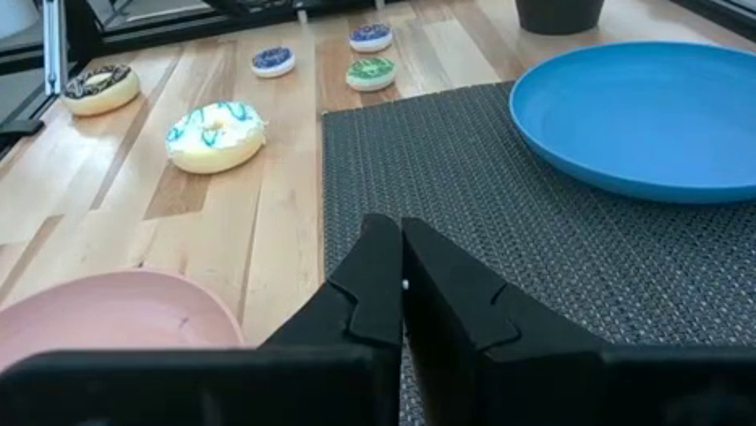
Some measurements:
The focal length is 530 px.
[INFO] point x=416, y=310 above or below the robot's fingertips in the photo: Below
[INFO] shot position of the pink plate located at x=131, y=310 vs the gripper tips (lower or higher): Lower
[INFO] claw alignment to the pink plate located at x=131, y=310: Left: 13 cm / down: 14 cm
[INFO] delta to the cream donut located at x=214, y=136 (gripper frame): Left: 12 cm / down: 9 cm / forward: 31 cm
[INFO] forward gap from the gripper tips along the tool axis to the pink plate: 15 cm
